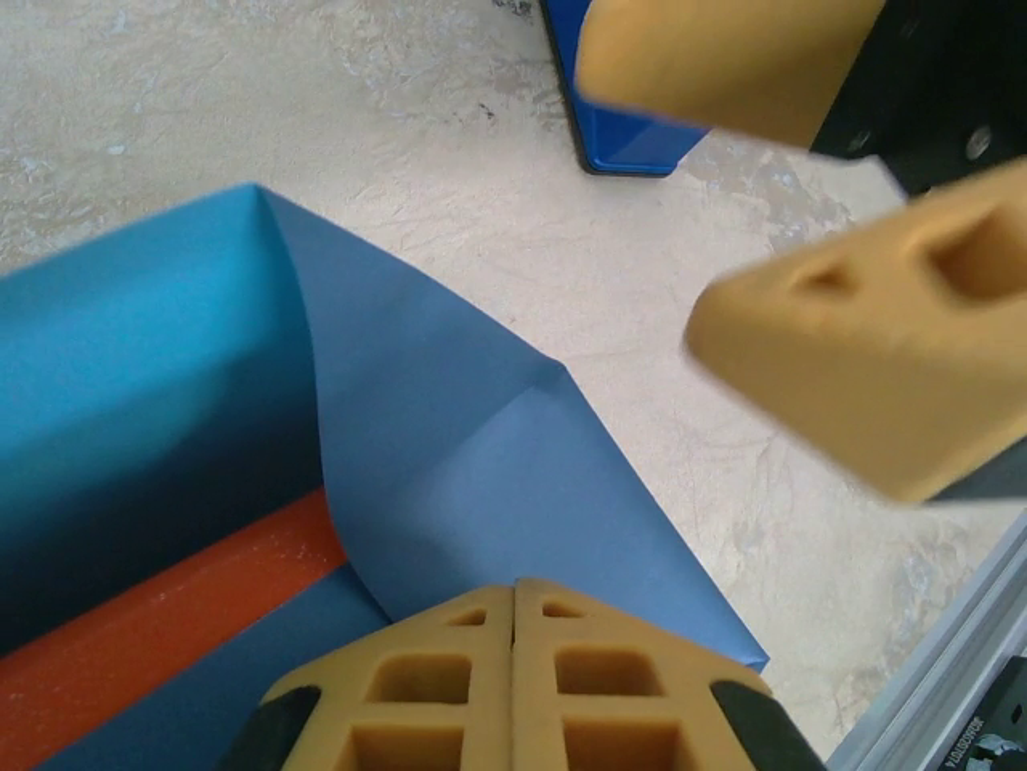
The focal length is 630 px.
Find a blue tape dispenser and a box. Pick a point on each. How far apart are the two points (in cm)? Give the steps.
Blue tape dispenser: at (626, 137), depth ≈ 30.8 cm
Box: at (161, 619), depth ≈ 9.0 cm
Difference across the image ≈ 18.9 cm
Depth difference = 30.8 − 9.0 = 21.8 cm
Distance = √(difference across the image² + depth difference²) = √(18.9² + 21.8²) = 28.9 cm
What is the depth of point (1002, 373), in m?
0.061
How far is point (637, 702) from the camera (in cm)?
6.0
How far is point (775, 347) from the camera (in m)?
0.074
